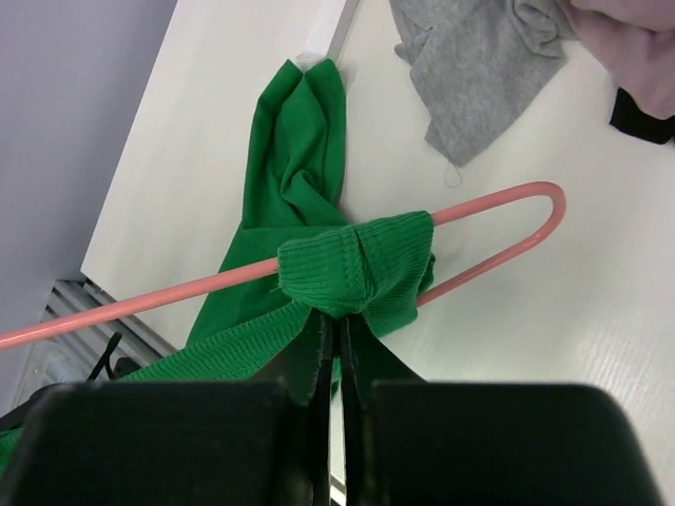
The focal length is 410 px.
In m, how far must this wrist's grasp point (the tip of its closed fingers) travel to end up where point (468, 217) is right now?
0.213

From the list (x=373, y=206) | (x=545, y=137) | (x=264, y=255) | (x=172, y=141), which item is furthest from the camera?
(x=172, y=141)

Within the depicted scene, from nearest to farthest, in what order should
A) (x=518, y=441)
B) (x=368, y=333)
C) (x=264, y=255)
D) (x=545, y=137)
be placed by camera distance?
(x=518, y=441) < (x=368, y=333) < (x=545, y=137) < (x=264, y=255)

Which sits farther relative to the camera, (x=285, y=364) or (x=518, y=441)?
(x=285, y=364)

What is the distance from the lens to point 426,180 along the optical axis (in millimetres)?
351

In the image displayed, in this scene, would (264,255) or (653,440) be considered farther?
(264,255)

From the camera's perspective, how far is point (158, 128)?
1.810 ft

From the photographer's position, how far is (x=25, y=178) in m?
0.542

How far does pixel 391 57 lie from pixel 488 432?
0.408m

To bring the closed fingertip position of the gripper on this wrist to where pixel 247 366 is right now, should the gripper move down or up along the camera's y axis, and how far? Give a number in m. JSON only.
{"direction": "down", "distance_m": 0.022}

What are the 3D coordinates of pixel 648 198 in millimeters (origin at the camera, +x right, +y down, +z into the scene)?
(204, -39, 272)

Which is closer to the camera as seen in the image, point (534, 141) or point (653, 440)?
point (653, 440)

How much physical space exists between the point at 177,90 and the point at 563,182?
481mm

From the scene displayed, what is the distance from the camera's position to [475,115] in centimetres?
32.8

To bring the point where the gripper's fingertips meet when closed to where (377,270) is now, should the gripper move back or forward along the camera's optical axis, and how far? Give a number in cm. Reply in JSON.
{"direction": "back", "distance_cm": 2.6}

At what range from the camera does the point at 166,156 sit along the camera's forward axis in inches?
21.06

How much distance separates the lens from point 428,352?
1.081 feet

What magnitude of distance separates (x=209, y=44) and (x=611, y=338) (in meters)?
0.539

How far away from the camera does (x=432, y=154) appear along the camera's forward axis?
1.153 feet

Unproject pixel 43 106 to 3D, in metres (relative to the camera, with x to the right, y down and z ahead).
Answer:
(-0.385, -0.195, 0.527)

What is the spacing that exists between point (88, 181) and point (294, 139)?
1.286 ft

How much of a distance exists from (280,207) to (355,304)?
0.292 m

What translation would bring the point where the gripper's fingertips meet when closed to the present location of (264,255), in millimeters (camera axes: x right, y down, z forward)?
(-76, -21, 266)

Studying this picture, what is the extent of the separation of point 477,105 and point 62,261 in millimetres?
621

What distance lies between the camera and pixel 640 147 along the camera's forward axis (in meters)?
0.277

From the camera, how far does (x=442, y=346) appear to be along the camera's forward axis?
1.067 ft

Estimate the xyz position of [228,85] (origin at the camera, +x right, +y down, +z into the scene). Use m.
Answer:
(-0.136, -0.206, 0.493)
